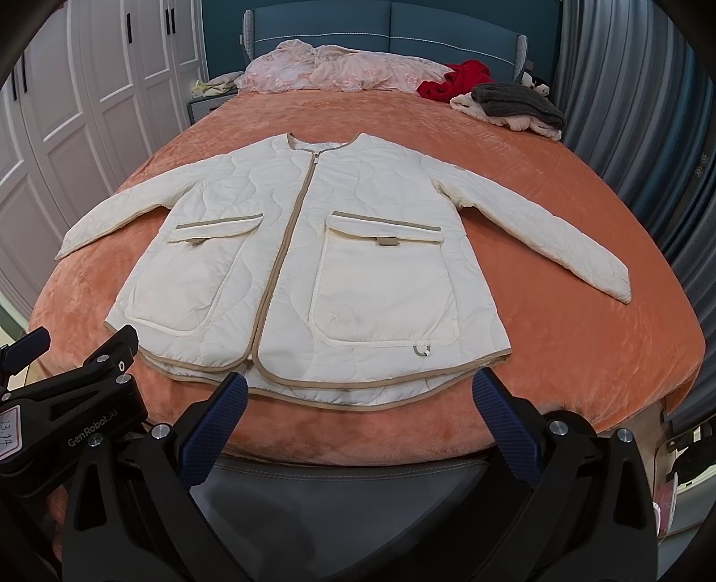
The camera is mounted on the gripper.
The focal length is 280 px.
Input: From this vantage point, how far off is pixel (x=258, y=257) (mm)?
Output: about 339 millimeters
Input: I need to know: is pixel (x=199, y=473) nearer the camera than pixel (x=291, y=491) is? Reply YES or NO.
Output: YES
Input: Who is nearer to the camera, pixel (x=506, y=370) or pixel (x=159, y=170)?
Output: pixel (x=506, y=370)
Input: Is the distance from the camera to pixel (x=405, y=111) greater than the distance to pixel (x=405, y=417)? Reply YES or NO.
Output: YES
Input: Estimate the real-world distance between pixel (x=199, y=473) and pixel (x=405, y=417). Give it in mm.
Output: about 215 millimeters
Input: Judging from the image, how far is pixel (x=258, y=257) from pixel (x=405, y=111) (mm)?
Output: about 886 millimeters
